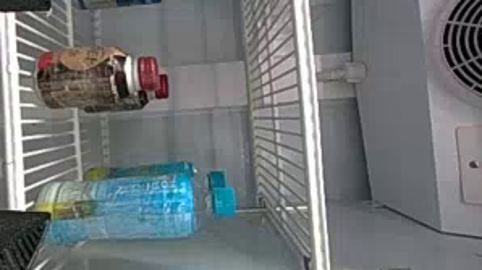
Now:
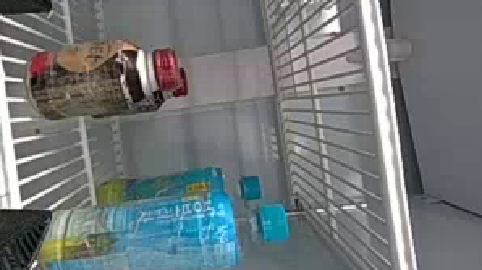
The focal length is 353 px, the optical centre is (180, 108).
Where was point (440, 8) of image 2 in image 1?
[387, 40]
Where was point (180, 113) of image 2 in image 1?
[164, 116]
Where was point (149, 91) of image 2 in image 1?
[133, 90]
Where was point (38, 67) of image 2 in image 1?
[44, 63]
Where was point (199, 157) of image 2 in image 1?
[179, 156]
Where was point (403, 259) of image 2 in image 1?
[317, 230]
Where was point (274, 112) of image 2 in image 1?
[247, 120]
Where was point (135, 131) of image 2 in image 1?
[122, 129]
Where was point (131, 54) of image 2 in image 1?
[121, 59]
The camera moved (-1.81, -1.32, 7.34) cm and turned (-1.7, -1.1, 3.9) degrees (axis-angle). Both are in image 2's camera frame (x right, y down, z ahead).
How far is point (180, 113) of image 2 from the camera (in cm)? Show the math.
In image 1: (164, 116)
Lens distortion: small
With the camera's turn undone = (164, 116) rotated by (1.7, 1.1, -3.9) degrees = (171, 106)
Disparity in x = 171 − 180 = -9 px, too small to triangulate
Estimated depth ≈ 60.7 cm
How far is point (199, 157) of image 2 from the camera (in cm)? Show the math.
In image 1: (179, 156)
Lens distortion: small
With the camera's turn undone = (179, 156) rotated by (1.7, 1.1, -3.9) degrees = (189, 145)
Disparity in y = 145 − 157 = -12 px
Pixels from centre = 145 − 108 = 37 px
Depth = (focal length × move down − pixels from centre × move ahead) / disparity = (353 × (-1.32) − 37 × 7.34) / (-12) = (-465.96 − 271.58) / (-12) = -737.54 / (-12) = 61.5 cm
